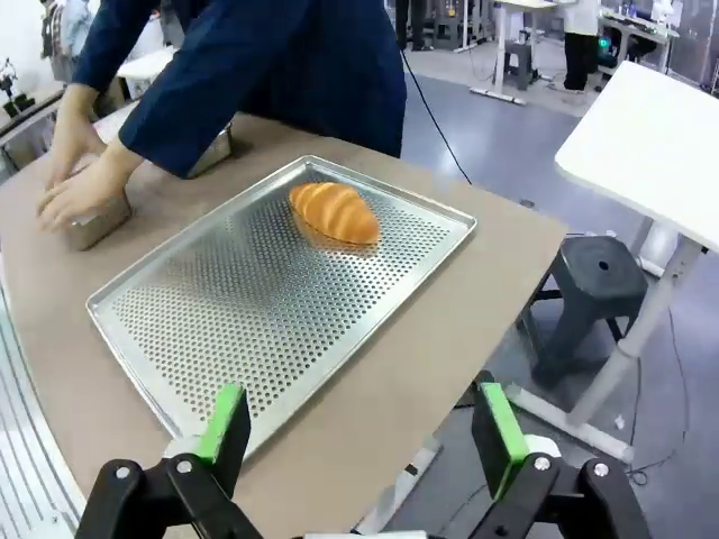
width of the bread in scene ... 0.066m.
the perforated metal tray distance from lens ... 0.431m.
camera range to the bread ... 0.471m.
